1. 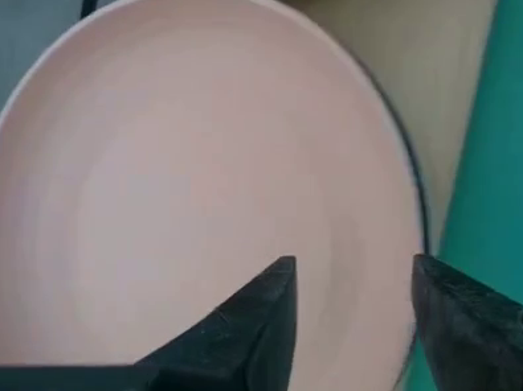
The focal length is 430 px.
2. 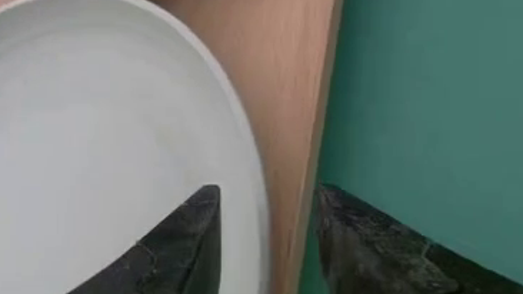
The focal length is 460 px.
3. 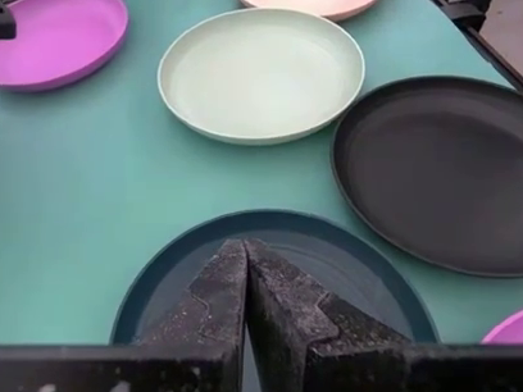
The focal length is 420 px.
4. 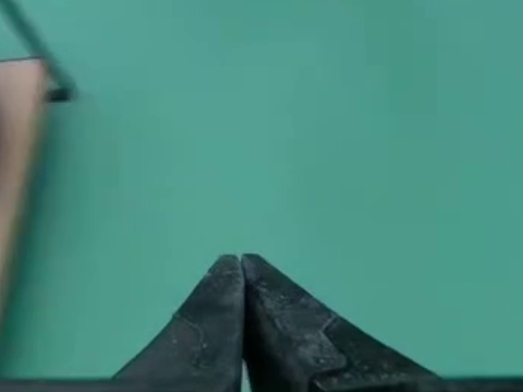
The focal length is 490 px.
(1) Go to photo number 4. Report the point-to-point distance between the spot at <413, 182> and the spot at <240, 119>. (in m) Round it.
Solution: Approximately 0.13 m.
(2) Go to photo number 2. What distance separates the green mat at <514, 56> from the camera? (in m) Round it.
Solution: 0.17 m.
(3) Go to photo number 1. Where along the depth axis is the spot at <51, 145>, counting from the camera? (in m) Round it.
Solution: The depth is 0.20 m.
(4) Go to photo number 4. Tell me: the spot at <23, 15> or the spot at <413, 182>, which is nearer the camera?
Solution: It's the spot at <413, 182>.
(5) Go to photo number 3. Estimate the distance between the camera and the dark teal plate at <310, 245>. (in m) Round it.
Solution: I'd say 0.30 m.
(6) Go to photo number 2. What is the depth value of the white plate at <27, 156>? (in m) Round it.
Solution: The depth is 0.19 m.
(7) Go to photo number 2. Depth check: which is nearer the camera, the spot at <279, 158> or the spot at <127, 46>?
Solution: The closer one is the spot at <279, 158>.
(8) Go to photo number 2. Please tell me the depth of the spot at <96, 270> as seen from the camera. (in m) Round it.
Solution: About 0.16 m from the camera.
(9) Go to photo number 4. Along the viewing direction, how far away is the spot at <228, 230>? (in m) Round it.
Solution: That's 0.33 m.
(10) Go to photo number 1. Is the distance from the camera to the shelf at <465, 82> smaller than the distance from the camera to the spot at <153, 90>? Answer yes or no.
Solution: Yes.
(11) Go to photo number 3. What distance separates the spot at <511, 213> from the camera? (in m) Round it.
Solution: Estimated at 0.33 m.
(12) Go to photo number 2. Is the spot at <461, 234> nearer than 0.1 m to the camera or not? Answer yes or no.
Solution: No.
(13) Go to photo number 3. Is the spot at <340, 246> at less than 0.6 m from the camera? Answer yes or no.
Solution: Yes.
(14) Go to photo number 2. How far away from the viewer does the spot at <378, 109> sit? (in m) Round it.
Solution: Estimated at 0.19 m.
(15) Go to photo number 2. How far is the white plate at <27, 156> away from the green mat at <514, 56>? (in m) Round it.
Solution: I'd say 0.19 m.
